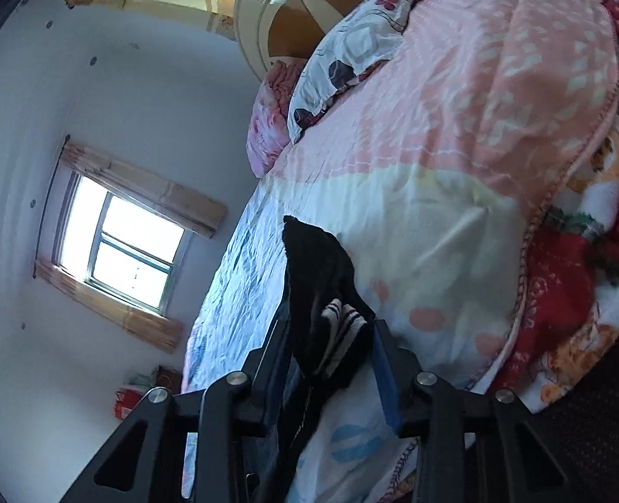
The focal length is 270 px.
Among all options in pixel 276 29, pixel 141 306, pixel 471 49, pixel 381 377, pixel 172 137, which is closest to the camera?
pixel 381 377

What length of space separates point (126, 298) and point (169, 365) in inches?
34.96

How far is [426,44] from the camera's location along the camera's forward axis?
0.215 metres

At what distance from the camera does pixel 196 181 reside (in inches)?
88.80

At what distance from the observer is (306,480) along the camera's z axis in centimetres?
12.2

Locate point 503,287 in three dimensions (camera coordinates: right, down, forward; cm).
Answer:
(8.3, 1.5, 9.3)

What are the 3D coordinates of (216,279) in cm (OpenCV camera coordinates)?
(-54.8, 16.2, 151.3)

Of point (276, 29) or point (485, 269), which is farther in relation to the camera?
point (276, 29)

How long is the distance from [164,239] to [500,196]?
2769mm

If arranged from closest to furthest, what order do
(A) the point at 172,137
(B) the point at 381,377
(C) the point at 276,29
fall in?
(B) the point at 381,377
(C) the point at 276,29
(A) the point at 172,137

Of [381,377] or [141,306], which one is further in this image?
[141,306]

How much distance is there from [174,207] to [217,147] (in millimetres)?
654

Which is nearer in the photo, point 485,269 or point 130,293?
point 485,269

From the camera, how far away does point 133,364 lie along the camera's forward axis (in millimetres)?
2421

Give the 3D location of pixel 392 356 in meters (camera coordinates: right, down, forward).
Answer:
(0.028, 0.036, 0.085)

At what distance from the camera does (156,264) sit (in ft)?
7.877

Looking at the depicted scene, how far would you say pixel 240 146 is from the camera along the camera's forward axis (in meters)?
2.277

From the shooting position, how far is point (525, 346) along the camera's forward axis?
8.1 cm

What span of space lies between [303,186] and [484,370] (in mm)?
543

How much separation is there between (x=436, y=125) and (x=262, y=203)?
2.870 feet

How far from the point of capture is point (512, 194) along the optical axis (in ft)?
0.298

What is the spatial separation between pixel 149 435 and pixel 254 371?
4.4 centimetres

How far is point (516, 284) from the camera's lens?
0.093 meters
